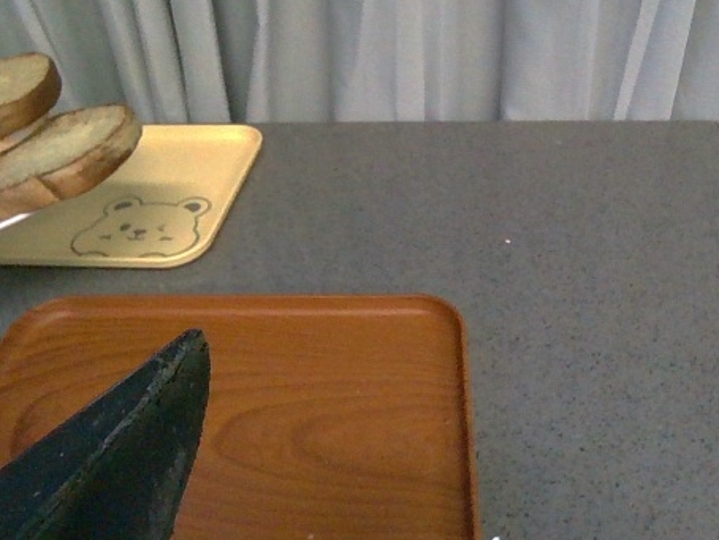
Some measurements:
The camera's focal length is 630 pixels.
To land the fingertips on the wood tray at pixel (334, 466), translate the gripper 5.4 cm left, 22.4 cm down and 15.0 cm forward.
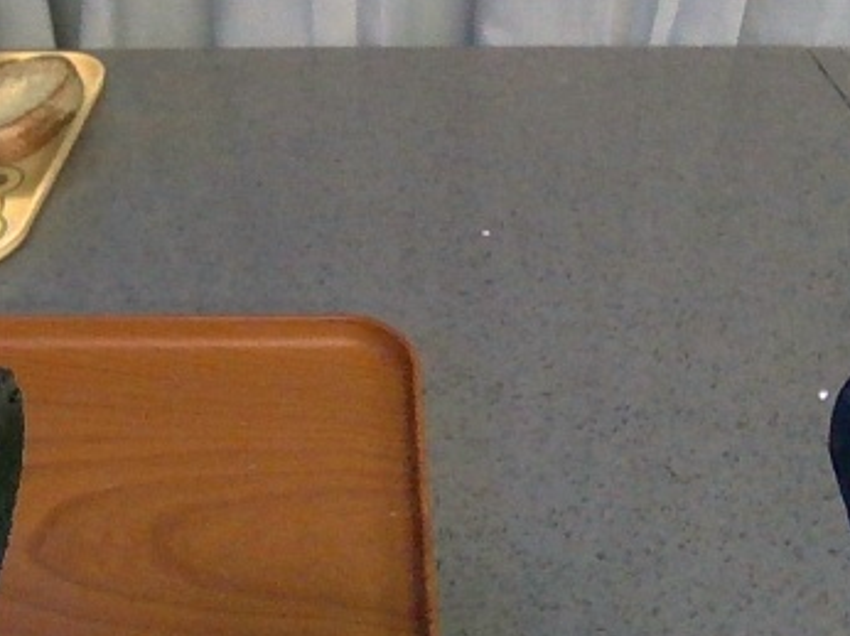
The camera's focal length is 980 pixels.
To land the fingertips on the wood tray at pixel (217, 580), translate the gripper 5.4 cm left, 22.4 cm down and 15.0 cm forward.
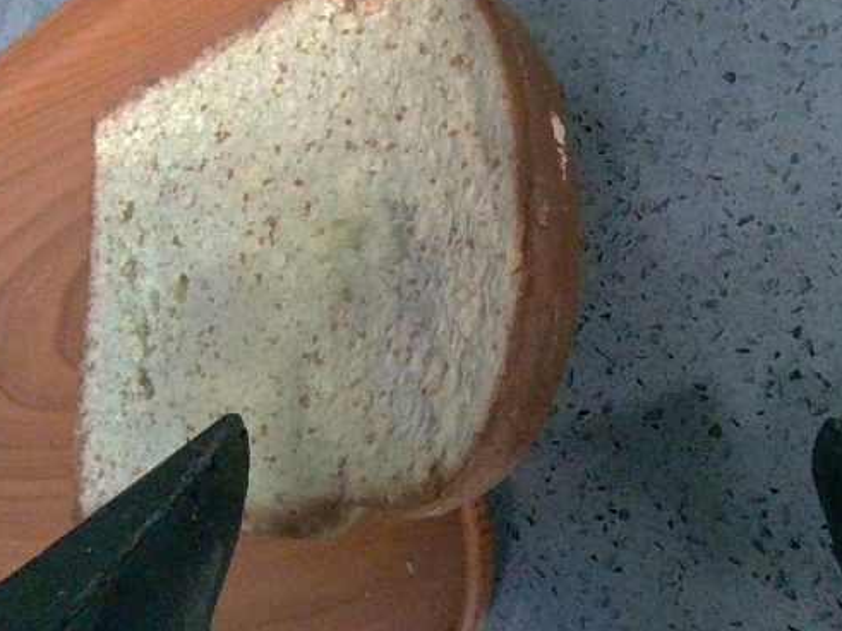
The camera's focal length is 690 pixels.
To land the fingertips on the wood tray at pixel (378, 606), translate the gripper 2.9 cm left, 6.6 cm down and 1.8 cm forward.
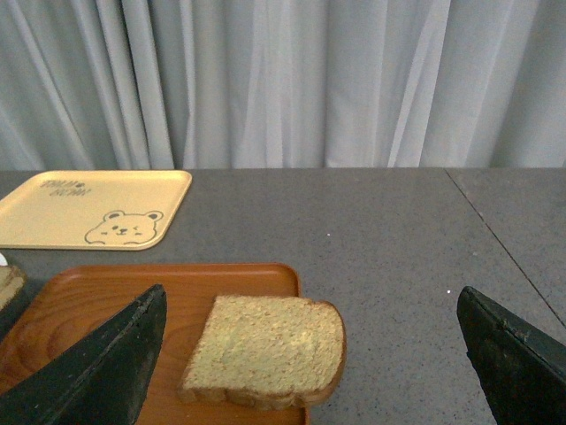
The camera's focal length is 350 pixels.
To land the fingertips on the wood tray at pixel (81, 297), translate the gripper 25.0 cm left, 22.3 cm down and 23.8 cm forward.
